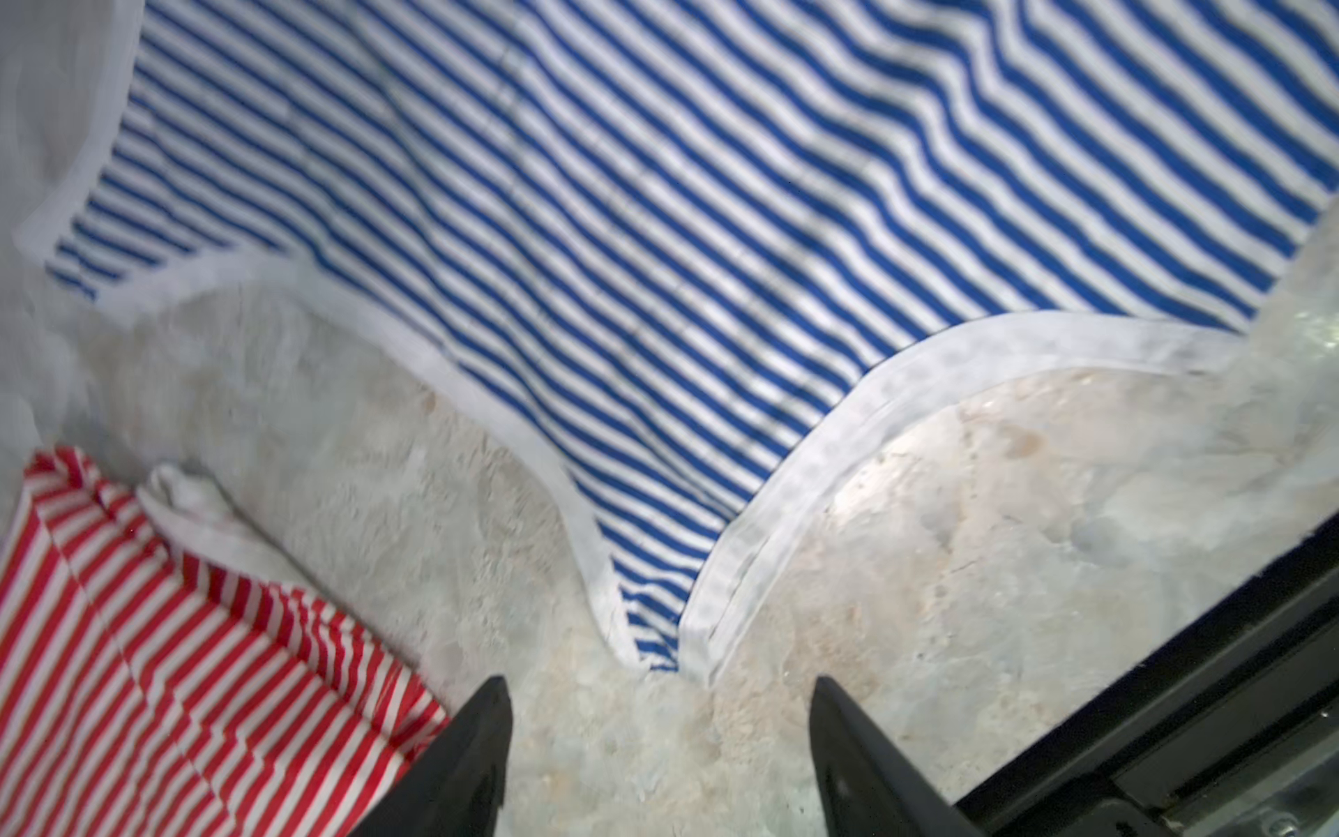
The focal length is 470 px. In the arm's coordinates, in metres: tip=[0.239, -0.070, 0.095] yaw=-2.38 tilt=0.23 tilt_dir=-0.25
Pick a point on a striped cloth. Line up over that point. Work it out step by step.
Striped cloth: pixel (206, 704)
Spot straight below the gripper: (685, 503)
Offset right in the image ≈ -0.178 m
Offset up in the image ≈ -0.066 m
Image right, in the arm's axes = (cos(yaw), sin(yaw)) = (cos(-2.38), sin(-2.38)) = (-0.724, -0.690)
Image up, in the arm's axes = (-sin(yaw), cos(yaw)) = (0.690, -0.724)
Move = offset right * image right + offset up * image up = -0.178 * (-0.724, -0.690) + (-0.066) * (0.690, -0.724) = (0.083, 0.171) m
New position = tip + move = (0.239, -0.070) + (0.083, 0.171) = (0.322, 0.101) m
Length of the move = sqrt(0.083^2 + 0.171^2) = 0.190 m
Lined up to begin with (within 0.02 m)? 0.190 >= 0.02, so no
